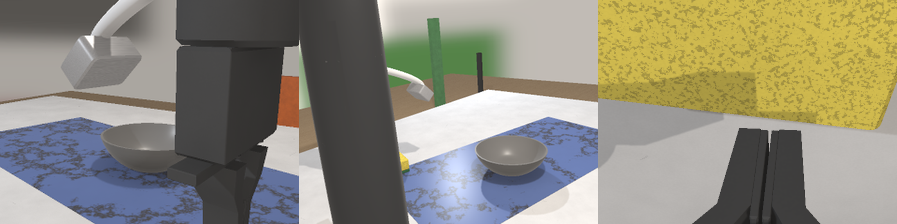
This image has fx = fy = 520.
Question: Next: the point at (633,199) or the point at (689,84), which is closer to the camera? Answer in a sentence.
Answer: The point at (689,84) is closer.

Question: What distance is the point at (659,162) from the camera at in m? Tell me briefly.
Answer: About 0.234 m.

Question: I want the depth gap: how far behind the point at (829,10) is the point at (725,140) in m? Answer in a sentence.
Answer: I'd say 0.082 m.

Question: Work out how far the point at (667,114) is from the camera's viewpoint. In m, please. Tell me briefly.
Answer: Maybe 0.212 m.

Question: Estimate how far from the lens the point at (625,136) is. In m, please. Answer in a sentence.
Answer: The depth is 0.223 m.

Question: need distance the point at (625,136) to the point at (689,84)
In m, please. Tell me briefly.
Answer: approx 0.074 m

